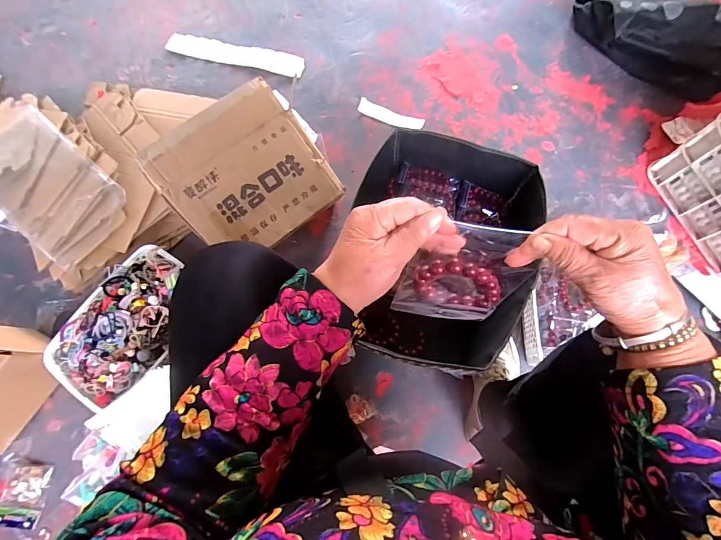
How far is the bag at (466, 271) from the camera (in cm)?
35.6
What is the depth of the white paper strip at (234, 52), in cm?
98.4
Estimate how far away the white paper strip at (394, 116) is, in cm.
92.3
